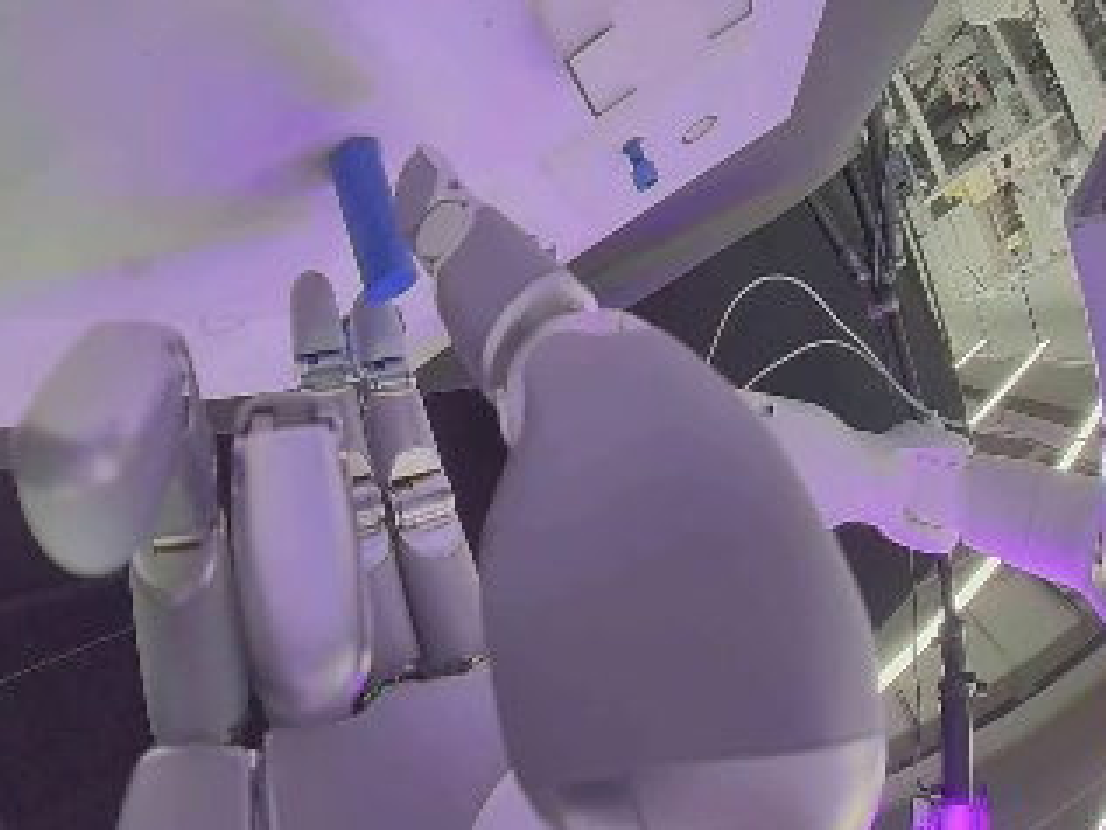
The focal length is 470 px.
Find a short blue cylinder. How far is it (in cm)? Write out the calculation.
Location: (358, 166)
Opposite edges: (352, 142), (394, 294)
Apparent size = √((394 − 352)² + (294 − 142)²) = 158 px
Physical size ≈ 4.1 cm
Depth = focal length × physical size ÷ apparent size = 470 × 4.1 ÷ 158 = 12.2 cm
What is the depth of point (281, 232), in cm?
16.1
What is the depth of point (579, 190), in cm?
25.4
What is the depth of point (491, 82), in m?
0.150
